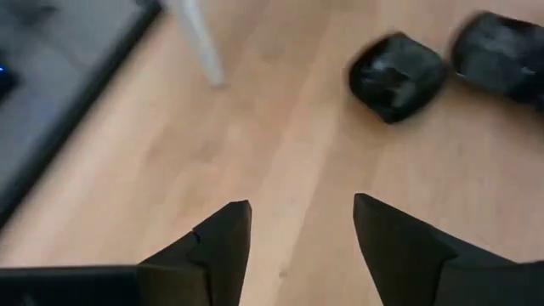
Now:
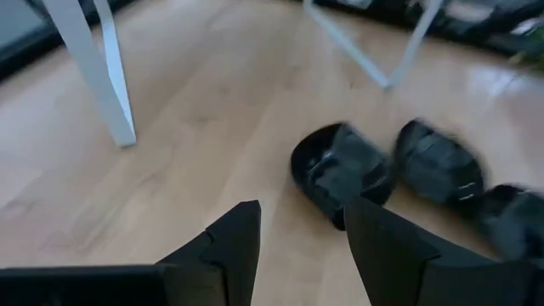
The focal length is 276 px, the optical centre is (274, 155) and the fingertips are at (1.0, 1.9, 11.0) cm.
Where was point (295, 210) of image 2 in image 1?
[353, 117]
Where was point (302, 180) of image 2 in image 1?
[358, 91]
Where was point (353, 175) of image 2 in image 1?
[406, 80]
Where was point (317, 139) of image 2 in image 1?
[369, 55]
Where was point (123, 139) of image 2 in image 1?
[215, 80]
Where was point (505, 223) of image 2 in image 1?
out of view
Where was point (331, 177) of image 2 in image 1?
[385, 84]
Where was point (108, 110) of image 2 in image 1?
[198, 57]
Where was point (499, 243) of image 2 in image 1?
out of view
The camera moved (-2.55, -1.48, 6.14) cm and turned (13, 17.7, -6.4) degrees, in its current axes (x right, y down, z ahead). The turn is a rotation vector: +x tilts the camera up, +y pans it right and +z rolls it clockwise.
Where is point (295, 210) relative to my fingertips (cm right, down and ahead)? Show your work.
In image 1: (353, 117)
Lens distortion: small
Without the rotation = (353, 117) rotated by (-13, -17.7, 6.4) degrees = (266, 185)
Parallax in x = 266 - 295 = -29 px
Pixels from centre = 266 - 274 = -8 px
Depth = (focal length * move right - pixels from centre * move ahead) / parallax = (276 * (-2.55) - (-8) * 6.14) / (-29) = (-703.8 - (-49.12)) / (-29) = -654.68 / (-29) = 22.6 cm
Right of the camera = (x - centre x) * depth / focal length = (295 - 274) * 22.6 / 276 = 1.7 cm
Down from the camera = (y - centre y) * depth / focal length = (210 - 155) * 22.6 / 276 = 4.5 cm
Offset = (right, down, depth) - fingertips = (1.7, 4.5, 22.6) - (1.0, 1.9, 11.0) = (0.7, 2.6, 11.6) cm
Between the fingers? no
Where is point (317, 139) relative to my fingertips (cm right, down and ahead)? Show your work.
In image 1: (369, 55)
Lens distortion: small
Without the rotation = (369, 55) rotated by (-13, -17.7, 6.4) degrees = (284, 131)
Parallax in x = 284 - 317 = -33 px
Pixels from centre = 284 - 274 = 10 px
Depth = (focal length * move right - pixels from centre * move ahead) / parallax = (276 * (-2.55) - 10 * 6.14) / (-33) = (-703.8 - 61.4) / (-33) = -765.2 / (-33) = 23.2 cm
Right of the camera = (x - centre x) * depth / focal length = (317 - 274) * 23.2 / 276 = 3.6 cm
Down from the camera = (y - centre y) * depth / focal length = (139 - 155) * 23.2 / 276 = -1.3 cm
Offset = (right, down, depth) - fingertips = (3.6, -1.3, 23.2) - (1.0, 1.9, 11.0) = (2.6, -3.2, 12.2) cm
Between the fingers? no
